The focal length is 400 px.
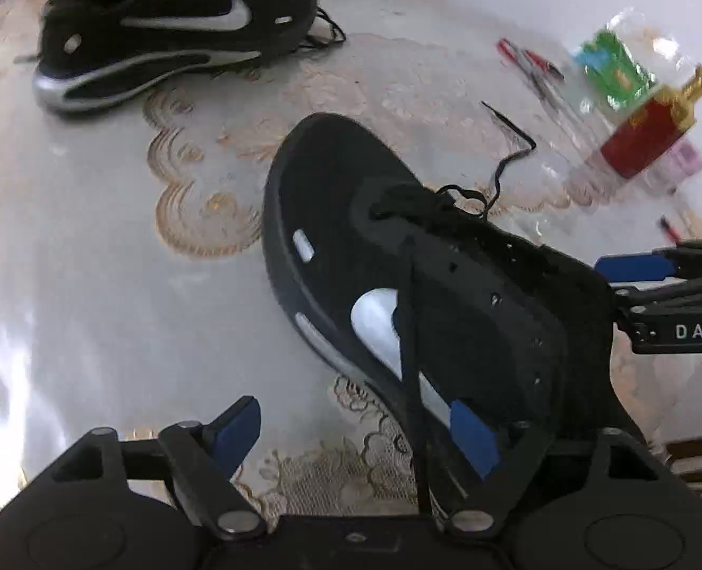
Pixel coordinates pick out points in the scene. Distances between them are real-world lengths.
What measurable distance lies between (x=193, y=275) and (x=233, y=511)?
0.596 ft

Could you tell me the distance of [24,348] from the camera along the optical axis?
0.16 metres

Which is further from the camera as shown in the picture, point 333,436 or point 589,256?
point 589,256

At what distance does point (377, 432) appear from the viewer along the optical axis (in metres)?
0.21

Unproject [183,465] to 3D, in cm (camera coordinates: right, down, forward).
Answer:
(-3.7, 3.9, 7.5)

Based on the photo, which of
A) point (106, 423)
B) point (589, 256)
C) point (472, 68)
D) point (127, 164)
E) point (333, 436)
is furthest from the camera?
point (472, 68)

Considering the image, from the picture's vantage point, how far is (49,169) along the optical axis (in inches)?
8.44

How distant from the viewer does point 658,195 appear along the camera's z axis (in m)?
0.58

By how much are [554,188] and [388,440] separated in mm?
354

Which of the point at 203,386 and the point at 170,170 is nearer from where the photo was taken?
the point at 203,386

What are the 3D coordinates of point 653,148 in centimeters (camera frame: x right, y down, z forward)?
(46.2, -22.0, 44.9)

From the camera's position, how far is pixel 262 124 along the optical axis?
11.58 inches

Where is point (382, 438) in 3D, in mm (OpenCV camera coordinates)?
(17, 86, 210)

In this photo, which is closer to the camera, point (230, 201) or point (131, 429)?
point (131, 429)

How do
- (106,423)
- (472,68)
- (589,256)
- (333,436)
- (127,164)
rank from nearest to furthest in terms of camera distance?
1. (106,423)
2. (333,436)
3. (127,164)
4. (589,256)
5. (472,68)

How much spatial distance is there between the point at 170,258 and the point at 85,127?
14.9 cm

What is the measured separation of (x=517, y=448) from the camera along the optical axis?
0.08 m

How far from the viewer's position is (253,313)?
0.22m

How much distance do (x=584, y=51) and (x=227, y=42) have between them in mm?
900

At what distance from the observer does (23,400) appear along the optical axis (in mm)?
150

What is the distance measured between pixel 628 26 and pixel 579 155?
0.58m

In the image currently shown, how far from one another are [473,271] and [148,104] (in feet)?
0.92

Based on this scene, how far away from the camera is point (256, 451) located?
18.5cm
